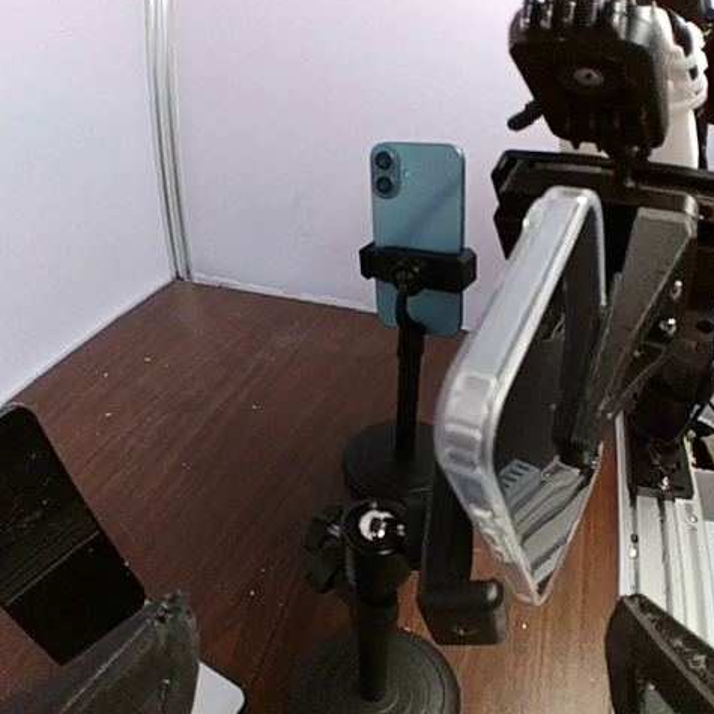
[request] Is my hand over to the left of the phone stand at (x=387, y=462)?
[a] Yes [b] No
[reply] [b] No
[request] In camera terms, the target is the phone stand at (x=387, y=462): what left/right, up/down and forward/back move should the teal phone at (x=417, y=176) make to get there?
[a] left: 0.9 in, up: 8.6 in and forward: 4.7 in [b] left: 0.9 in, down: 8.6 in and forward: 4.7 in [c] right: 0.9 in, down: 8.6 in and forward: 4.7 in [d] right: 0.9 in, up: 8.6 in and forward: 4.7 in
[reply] [b] left: 0.9 in, down: 8.6 in and forward: 4.7 in
